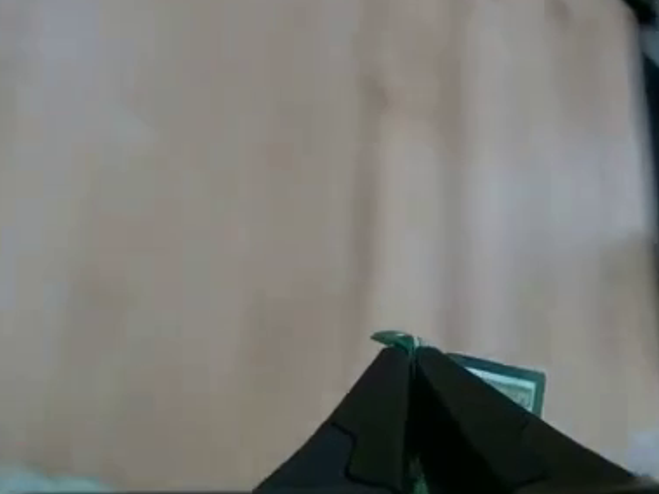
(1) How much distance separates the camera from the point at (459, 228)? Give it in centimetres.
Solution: 29.3 cm or so.
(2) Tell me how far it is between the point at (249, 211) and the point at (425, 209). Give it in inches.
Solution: Around 3.7 in.
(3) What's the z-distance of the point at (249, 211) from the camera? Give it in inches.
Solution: 9.4 in from the camera.
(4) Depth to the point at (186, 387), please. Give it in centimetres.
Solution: I'd estimate 20.8 cm.
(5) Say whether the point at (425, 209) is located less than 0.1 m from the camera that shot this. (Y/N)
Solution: N
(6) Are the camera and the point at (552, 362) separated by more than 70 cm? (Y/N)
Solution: N
